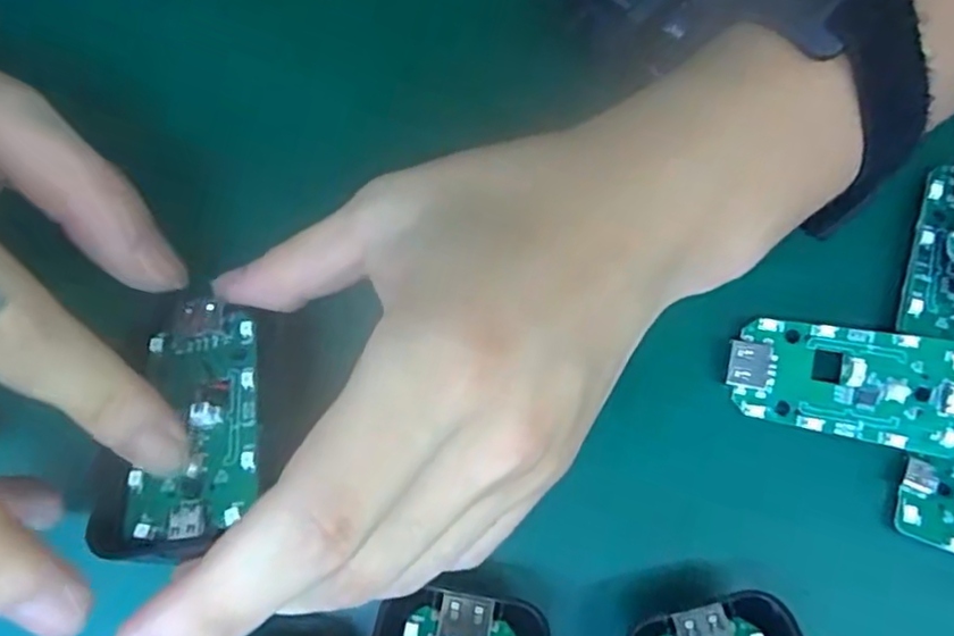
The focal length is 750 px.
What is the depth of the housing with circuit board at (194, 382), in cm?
18.9
